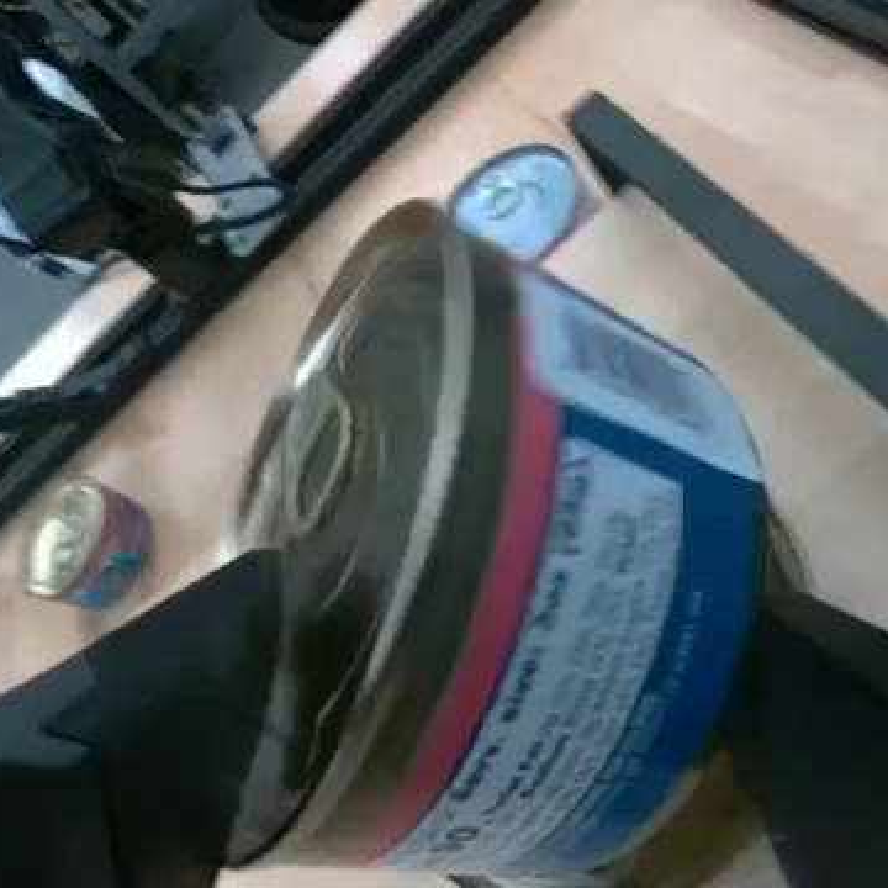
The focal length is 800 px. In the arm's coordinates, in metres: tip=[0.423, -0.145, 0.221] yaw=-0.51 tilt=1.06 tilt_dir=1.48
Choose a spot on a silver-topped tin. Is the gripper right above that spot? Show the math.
Silver-topped tin: at (489, 543)
Going straight down, the gripper lands at: (497, 584)
Gap right in the image ≈ 0.015 m
Gap up in the image ≈ -0.008 m, ignoring height (the point only appears above the landing spot because of the viewpoint)
Image right, in the arm's axes = (cos(yaw), sin(yaw)) = (cos(-0.51), sin(-0.51)) = (0.873, -0.488)
Image up, in the arm's axes = (-sin(yaw), cos(yaw)) = (0.488, 0.873)
Move = gap right × image right + gap up × image up = 0.015 × (0.873, -0.488) + (-0.008) × (0.488, 0.873) = (0.009, -0.014) m
Target = tip + move = (0.423, -0.145) + (0.009, -0.014) = (0.432, -0.159) m
Distance to move = √(0.009² + (-0.014)²) = 0.017 m
Lined up (within 0.02 m)? 0.017 < 0.02, so yes
